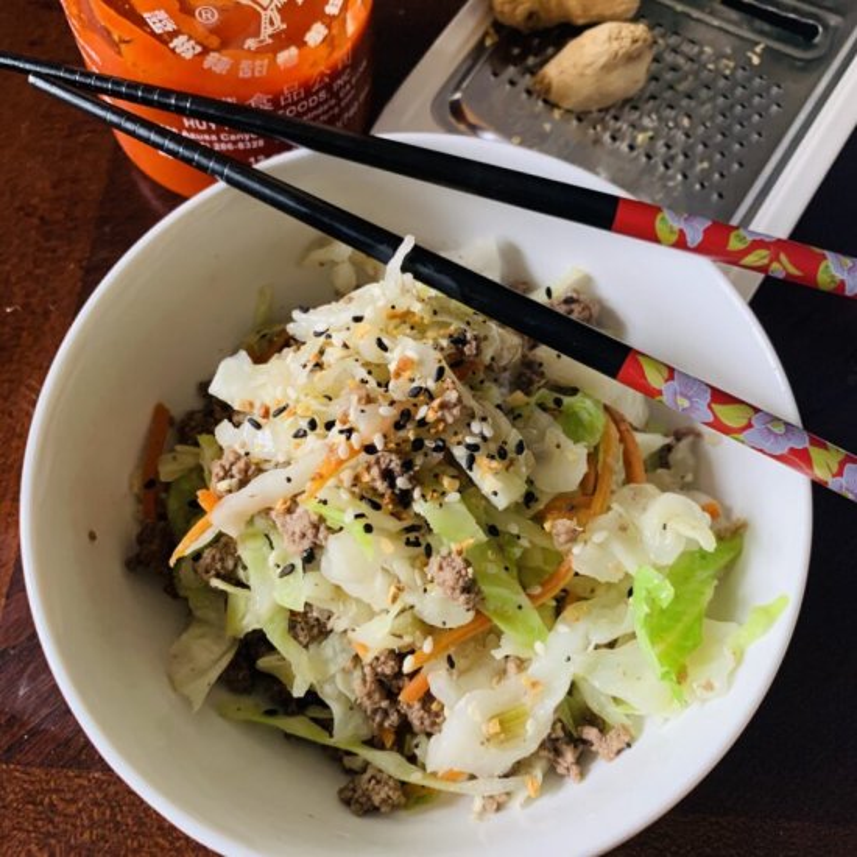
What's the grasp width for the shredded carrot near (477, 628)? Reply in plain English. The true width of the shredded carrot near (477, 628) is 0.3cm.
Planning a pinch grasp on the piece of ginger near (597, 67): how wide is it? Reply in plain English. In reality, the piece of ginger near (597, 67) is 2.1cm wide.
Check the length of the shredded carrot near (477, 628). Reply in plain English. Along its longest axis, the shredded carrot near (477, 628) measures 4.8cm.
